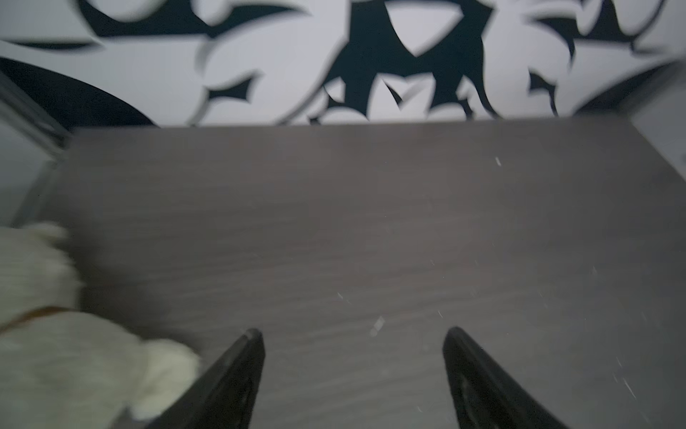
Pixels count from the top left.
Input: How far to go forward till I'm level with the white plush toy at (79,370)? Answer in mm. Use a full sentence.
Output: Only counting the approach direction, the white plush toy at (79,370) is forward of the fingertip plane by 52 mm.
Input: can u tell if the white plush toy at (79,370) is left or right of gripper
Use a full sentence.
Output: The side of the gripper that the white plush toy at (79,370) is on is the left.
